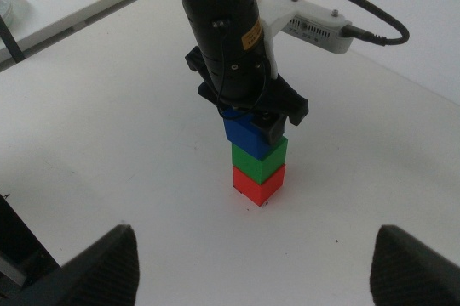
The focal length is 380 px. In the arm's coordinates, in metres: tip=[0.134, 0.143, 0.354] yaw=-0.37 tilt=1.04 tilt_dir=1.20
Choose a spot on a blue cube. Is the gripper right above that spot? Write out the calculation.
Blue cube: pixel (249, 133)
Going straight down, the gripper lands: below the picture
Offset right in the picture ≈ 0.007 m
Offset up in the picture ≈ 0.220 m
Picture right, in the arm's axes = (cos(yaw), sin(yaw)) = (cos(-0.37), sin(-0.37)) = (0.932, -0.362)
Picture up, in the arm's axes = (-sin(yaw), cos(yaw)) = (0.362, 0.932)
Move = offset right × picture right + offset up × picture up = 0.007 × (0.932, -0.362) + 0.220 × (0.362, 0.932) = (0.086, 0.203) m
New position = tip + move = (0.134, 0.143) + (0.086, 0.203) = (0.220, 0.346) m
Distance to move = √(0.086² + 0.203²) = 0.220 m
Lined up (within 0.02 m)? 0.220 ≥ 0.02, so no
